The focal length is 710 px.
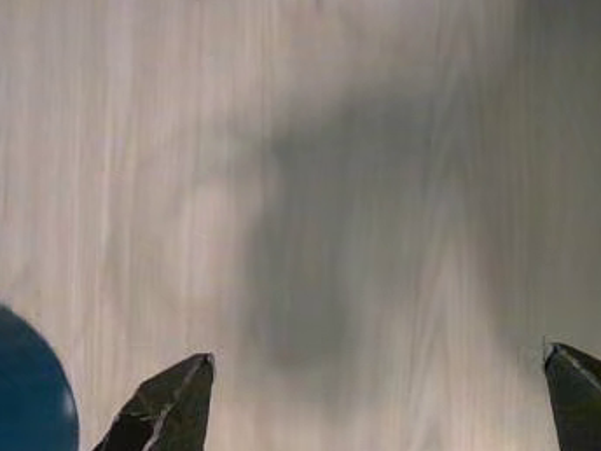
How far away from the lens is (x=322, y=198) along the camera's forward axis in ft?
1.780

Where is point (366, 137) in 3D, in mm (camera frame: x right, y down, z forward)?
(49, -65, 529)

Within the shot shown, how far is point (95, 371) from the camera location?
2.004 ft

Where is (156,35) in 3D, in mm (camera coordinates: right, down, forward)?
(-116, -153, 588)

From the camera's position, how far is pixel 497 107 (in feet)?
1.623

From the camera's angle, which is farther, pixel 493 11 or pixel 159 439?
pixel 493 11

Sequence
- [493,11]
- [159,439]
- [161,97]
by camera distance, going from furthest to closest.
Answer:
[161,97] → [493,11] → [159,439]

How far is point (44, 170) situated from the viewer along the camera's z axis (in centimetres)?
63.2

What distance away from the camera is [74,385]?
614mm

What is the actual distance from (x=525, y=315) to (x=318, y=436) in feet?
0.614

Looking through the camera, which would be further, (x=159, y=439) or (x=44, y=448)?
(x=44, y=448)

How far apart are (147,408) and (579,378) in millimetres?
61

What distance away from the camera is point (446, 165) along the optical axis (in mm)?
508

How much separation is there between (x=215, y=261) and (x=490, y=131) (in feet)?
0.776

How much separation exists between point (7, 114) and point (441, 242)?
40.1 cm

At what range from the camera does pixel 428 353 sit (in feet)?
1.701

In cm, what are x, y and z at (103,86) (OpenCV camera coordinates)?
(-16.4, -11.6, 60.7)

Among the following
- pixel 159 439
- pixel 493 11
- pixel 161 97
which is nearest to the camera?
pixel 159 439

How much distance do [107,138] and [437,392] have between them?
340 millimetres

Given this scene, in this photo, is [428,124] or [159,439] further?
[428,124]

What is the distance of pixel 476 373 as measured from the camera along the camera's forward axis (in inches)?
19.92

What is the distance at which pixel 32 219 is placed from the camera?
638 millimetres

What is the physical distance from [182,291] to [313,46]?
0.222 metres
